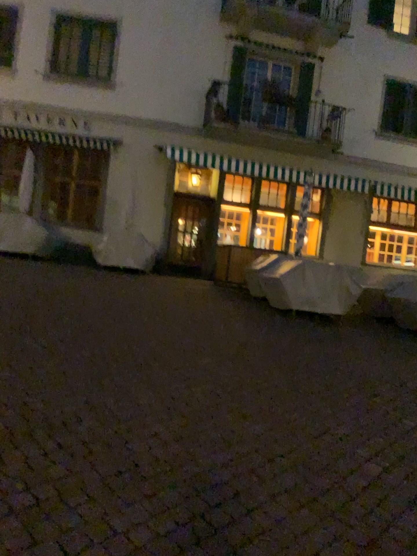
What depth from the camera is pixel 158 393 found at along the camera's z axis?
10.6 ft

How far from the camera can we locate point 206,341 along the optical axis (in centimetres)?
475

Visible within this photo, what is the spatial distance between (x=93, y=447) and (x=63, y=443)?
16cm

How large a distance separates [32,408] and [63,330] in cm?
138

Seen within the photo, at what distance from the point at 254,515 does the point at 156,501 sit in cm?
43

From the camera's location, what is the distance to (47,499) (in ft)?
6.33

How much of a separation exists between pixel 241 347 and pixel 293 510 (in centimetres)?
276

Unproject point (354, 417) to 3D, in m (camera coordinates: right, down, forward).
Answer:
(1.05, 1.04, 3.32)

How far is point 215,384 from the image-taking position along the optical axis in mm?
3619

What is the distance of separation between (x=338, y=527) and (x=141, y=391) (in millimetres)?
1628

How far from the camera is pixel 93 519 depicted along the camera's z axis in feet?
5.97

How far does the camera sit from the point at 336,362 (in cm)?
479

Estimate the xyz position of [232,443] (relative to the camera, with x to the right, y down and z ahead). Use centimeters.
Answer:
(14, 99, 268)

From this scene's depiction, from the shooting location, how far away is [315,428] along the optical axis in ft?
9.96

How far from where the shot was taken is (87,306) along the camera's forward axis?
496 centimetres

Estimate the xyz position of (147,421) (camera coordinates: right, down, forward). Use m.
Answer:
(-0.36, 0.90, 2.79)

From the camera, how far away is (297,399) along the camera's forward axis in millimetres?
3559
